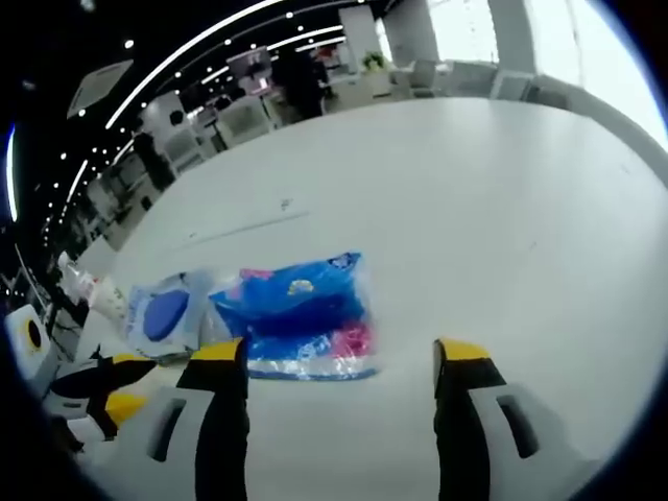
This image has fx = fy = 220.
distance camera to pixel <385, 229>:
9.0 in
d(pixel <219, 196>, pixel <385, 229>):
15.1 in
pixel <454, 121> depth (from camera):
16.6 in
